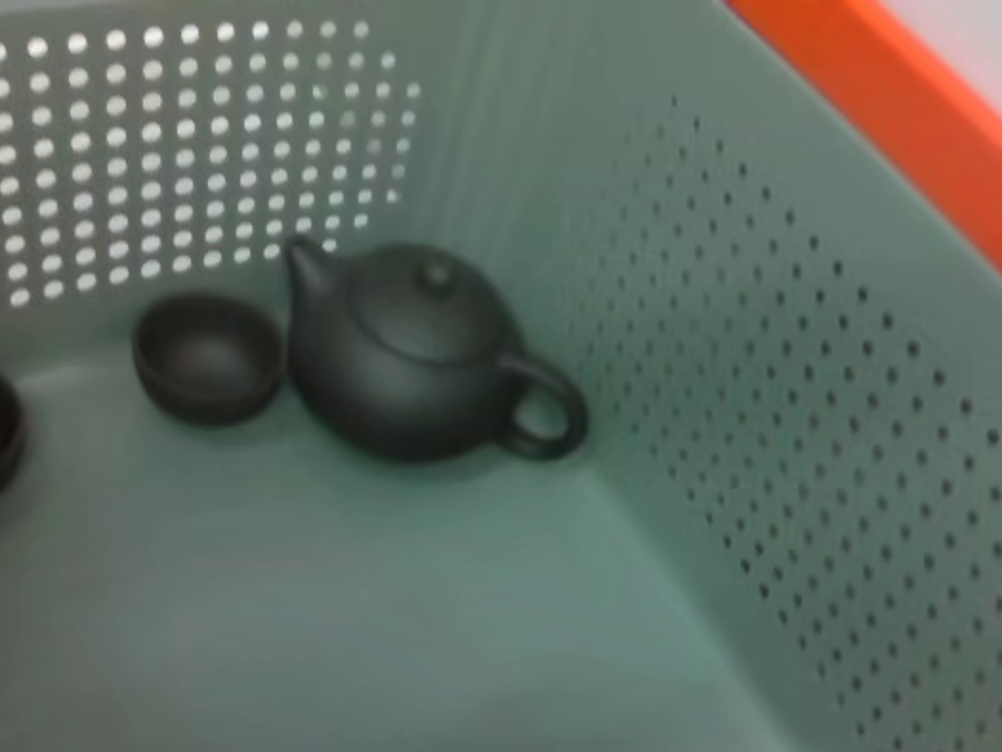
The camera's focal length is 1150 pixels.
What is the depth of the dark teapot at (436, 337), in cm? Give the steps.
True span ≈ 7.3 cm
Edges: (436, 249), (436, 459)
Span in the image = 459 − 249 = 210 px
Depth = focal length × true span ÷ span in the image = 1150 × 7.3 ÷ 210 = 40.0 cm
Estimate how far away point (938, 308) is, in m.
0.30
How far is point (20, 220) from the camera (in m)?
0.34
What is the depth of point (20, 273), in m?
0.36
